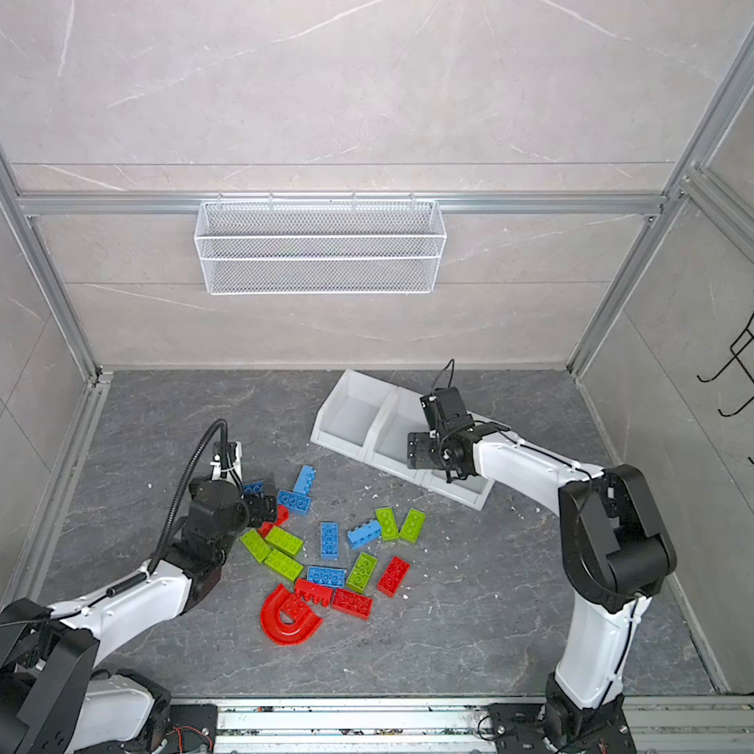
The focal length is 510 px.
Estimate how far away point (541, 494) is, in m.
0.606
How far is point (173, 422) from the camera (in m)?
1.135
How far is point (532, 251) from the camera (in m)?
1.030
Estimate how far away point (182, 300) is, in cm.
113.0
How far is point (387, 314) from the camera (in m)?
1.158
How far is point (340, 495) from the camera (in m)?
1.011
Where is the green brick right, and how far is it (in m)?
(358, 578), 0.882 m
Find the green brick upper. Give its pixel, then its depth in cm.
(288, 542), 92.9 cm
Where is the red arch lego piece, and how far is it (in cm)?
(305, 620), 84.8 cm
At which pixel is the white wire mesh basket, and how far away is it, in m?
(399, 254), 0.899 m
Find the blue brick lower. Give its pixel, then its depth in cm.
(332, 577), 88.6 cm
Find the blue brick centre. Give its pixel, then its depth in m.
(329, 539), 0.929 m
